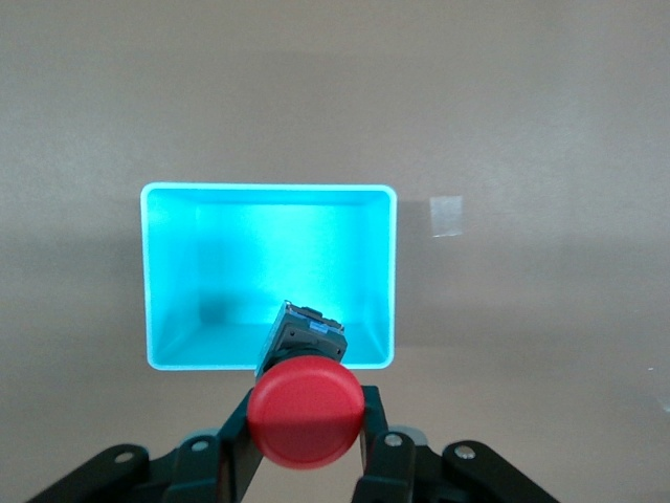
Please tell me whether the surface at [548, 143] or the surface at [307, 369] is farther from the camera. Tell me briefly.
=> Looks like the surface at [548, 143].
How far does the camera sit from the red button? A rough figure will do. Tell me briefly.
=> Its depth is about 13 cm.
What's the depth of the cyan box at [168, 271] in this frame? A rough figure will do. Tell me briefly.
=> About 26 cm from the camera.
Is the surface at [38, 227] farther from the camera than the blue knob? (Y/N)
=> This image doesn't seem to have a blue knob in it.
